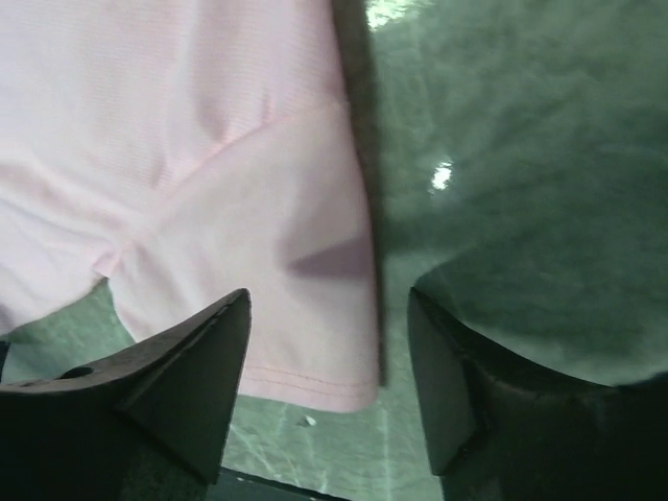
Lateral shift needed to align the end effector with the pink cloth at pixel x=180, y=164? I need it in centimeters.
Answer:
left: 6.3 cm
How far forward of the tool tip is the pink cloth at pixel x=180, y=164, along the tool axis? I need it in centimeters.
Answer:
roughly 5.5 cm
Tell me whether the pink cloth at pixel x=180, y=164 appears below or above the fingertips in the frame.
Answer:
above
